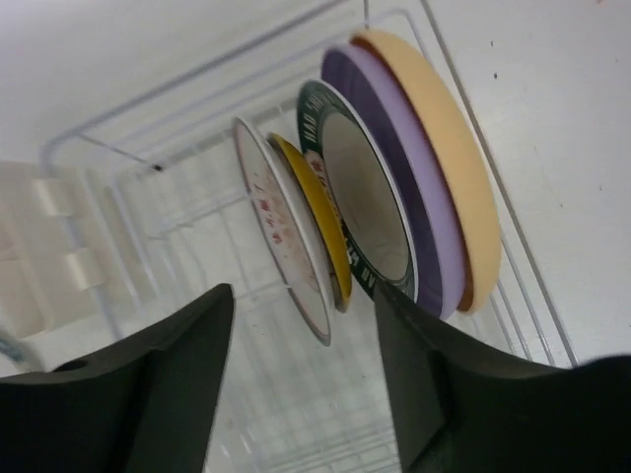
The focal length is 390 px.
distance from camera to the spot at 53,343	42.9 cm
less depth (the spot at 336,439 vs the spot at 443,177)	the spot at 443,177
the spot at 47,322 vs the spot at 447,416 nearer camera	the spot at 447,416
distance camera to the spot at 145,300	41.5 cm
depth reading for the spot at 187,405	9.6 cm
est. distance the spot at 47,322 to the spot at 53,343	18.4 cm
